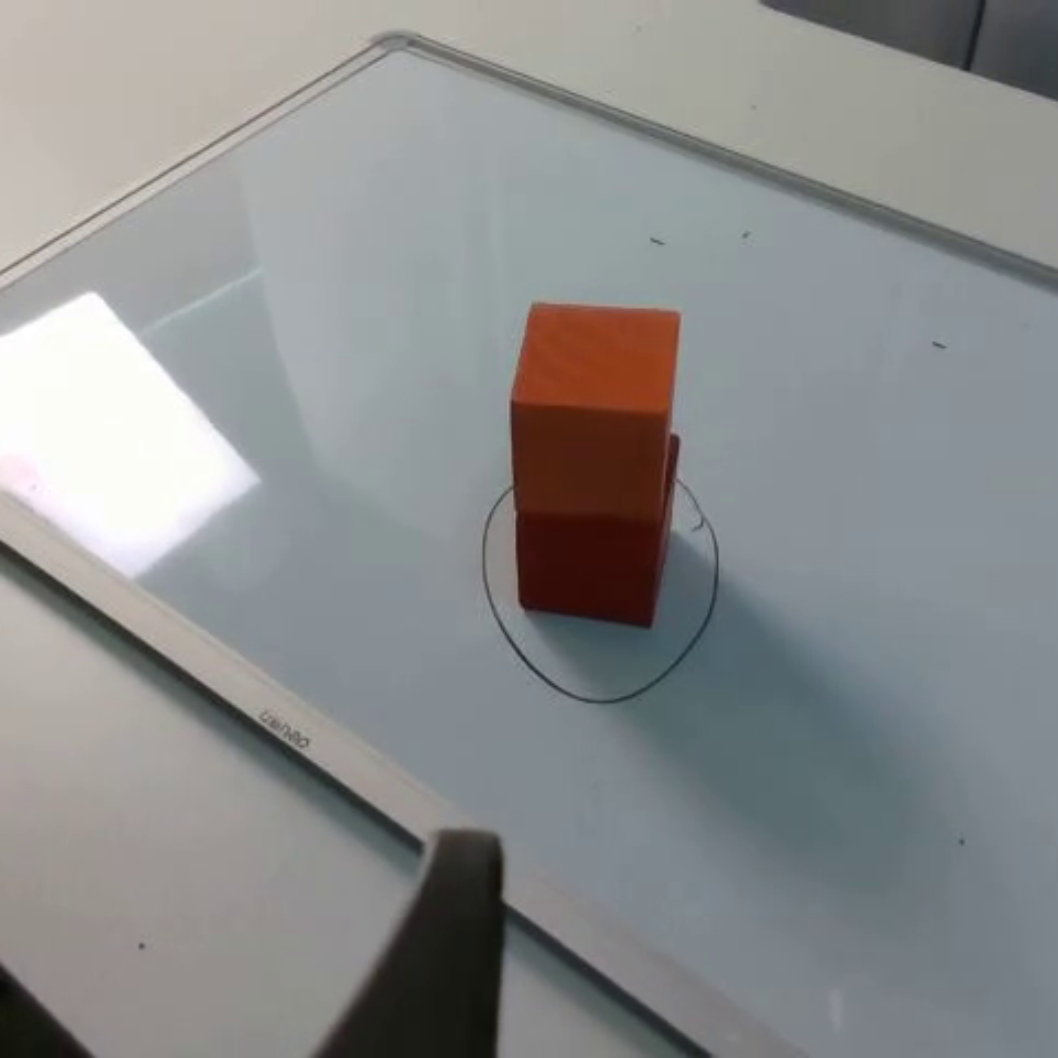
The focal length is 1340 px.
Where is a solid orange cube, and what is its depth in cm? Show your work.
Position in the image: (596, 375)
Opposite edges: (581, 514), (600, 308)
Apparent size = √((600 − 581)² + (514 − 308)²) = 207 px
Actual size ≈ 6.7 cm
Distance = focal length × actual size ÷ apparent size = 1340 × 6.7 ÷ 207 = 43.4 cm
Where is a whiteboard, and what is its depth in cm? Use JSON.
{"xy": [865, 836], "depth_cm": 42.5}
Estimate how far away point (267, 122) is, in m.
0.73
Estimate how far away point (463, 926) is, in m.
0.10
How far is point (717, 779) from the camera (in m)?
0.44
